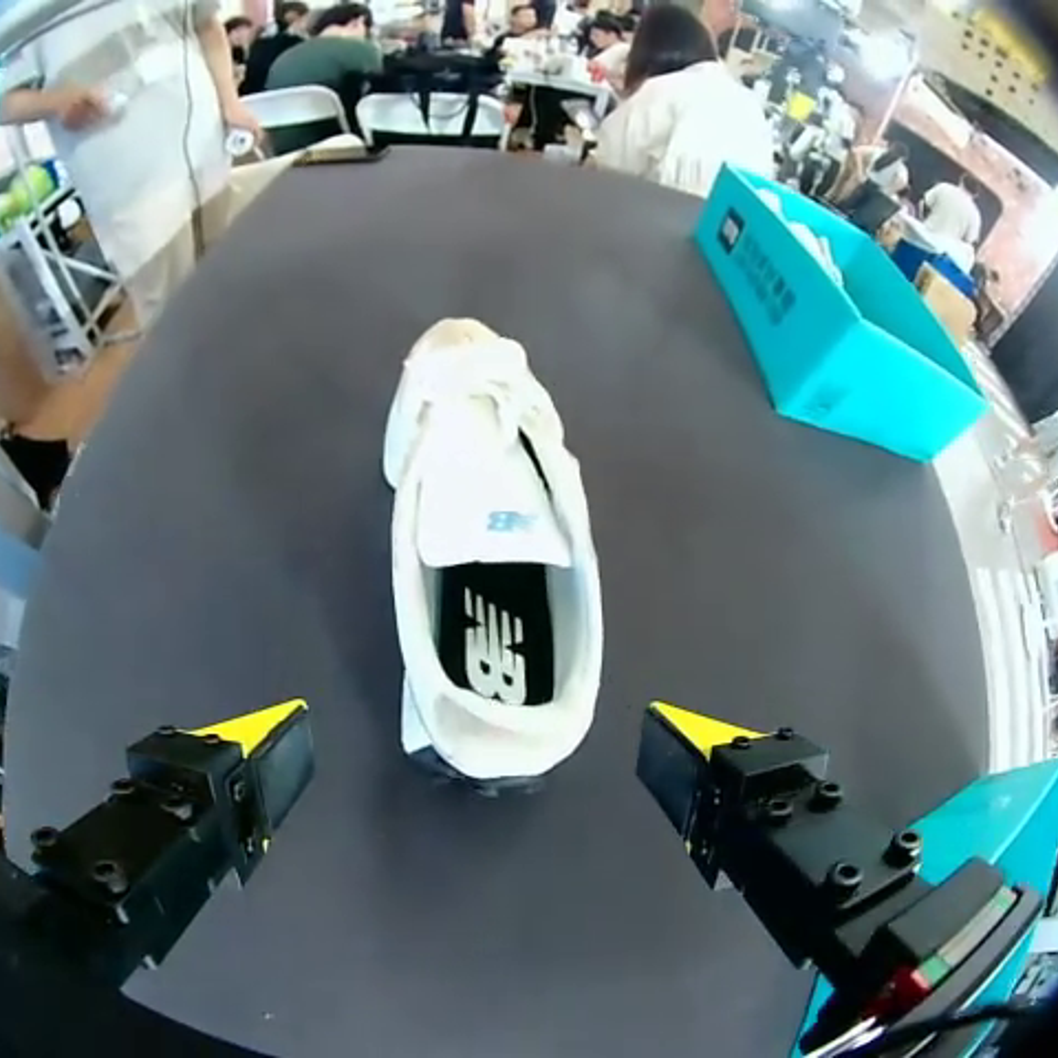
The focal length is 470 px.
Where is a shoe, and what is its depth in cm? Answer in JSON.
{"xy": [494, 549], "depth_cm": 18.4}
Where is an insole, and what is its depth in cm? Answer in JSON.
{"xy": [494, 607], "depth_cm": 23.4}
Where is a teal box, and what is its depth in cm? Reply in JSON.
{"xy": [856, 362], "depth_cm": 28.7}
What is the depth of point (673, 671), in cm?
26.6
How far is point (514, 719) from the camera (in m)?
0.160
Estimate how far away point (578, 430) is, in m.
0.336
